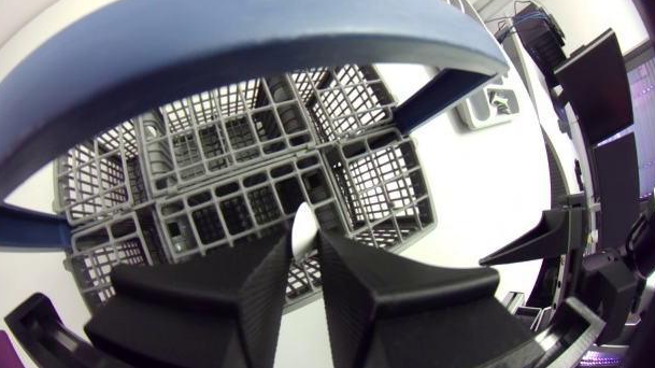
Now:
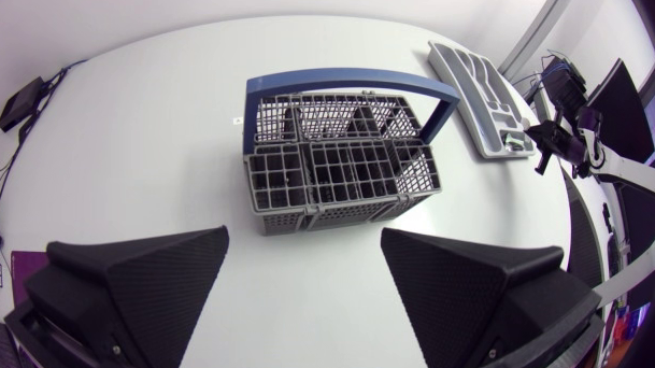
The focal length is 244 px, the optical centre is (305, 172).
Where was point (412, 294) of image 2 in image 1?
on the gripper
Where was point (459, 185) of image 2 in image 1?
[439, 172]
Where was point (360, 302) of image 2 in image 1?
[311, 359]
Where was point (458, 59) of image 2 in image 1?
out of view
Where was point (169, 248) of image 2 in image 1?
on the gripper
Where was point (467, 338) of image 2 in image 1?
on the gripper
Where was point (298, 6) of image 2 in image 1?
out of view
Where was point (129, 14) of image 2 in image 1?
out of view
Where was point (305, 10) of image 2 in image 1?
out of view
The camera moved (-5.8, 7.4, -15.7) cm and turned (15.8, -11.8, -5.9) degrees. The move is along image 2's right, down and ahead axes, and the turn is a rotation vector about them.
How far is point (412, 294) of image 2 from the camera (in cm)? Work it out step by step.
Same point in image 1: it moves with the camera, so can't triangulate
Estimated depth ≈ 8.4 cm
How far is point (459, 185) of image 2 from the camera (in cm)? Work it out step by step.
Same point in image 1: (439, 172)
Lens distortion: too large to triangulate
Estimated depth ≈ 40.6 cm
